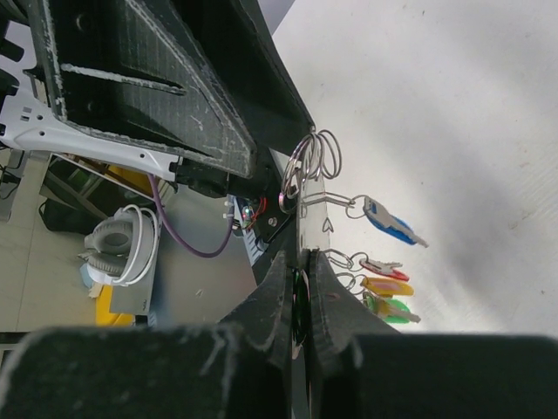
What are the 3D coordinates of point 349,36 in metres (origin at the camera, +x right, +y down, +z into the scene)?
(0.098, -0.239, 0.515)

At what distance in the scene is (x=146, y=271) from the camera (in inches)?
32.42

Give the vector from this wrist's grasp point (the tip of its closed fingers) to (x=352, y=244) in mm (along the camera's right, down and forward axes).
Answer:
(74, 21, 272)

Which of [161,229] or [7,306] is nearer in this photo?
[161,229]

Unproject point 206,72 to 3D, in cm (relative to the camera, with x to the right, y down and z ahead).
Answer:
(-2.5, -4.8, 13.5)

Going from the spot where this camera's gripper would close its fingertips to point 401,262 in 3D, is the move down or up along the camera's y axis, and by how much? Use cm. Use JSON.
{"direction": "down", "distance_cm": 3.3}

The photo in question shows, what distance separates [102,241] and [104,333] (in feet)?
3.136

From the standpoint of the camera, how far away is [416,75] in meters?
0.405

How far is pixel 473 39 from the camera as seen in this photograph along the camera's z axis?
1.174ft

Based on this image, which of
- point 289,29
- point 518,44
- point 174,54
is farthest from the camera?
point 289,29

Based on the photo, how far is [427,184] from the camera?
0.363 meters

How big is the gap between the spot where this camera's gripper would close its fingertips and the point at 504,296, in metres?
0.221

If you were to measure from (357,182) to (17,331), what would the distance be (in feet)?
8.532

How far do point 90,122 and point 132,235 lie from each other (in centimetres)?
80.7

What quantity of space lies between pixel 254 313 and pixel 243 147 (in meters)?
0.076

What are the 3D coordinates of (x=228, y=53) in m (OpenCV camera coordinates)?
(-0.020, -0.062, 0.151)

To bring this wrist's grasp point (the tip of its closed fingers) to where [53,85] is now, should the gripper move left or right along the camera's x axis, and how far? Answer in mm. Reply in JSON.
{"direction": "left", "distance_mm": 89}

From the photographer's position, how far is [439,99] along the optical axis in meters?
0.374

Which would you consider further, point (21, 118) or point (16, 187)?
point (16, 187)

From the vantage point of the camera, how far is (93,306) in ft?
8.768

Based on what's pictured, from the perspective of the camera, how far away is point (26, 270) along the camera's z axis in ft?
8.402

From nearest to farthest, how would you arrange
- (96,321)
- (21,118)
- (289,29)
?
(21,118) < (289,29) < (96,321)

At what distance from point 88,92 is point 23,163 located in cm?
74.0

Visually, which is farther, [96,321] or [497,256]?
[96,321]

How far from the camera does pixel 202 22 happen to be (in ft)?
0.482

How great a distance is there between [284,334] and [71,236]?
10.576 ft

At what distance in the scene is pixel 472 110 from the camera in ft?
1.124
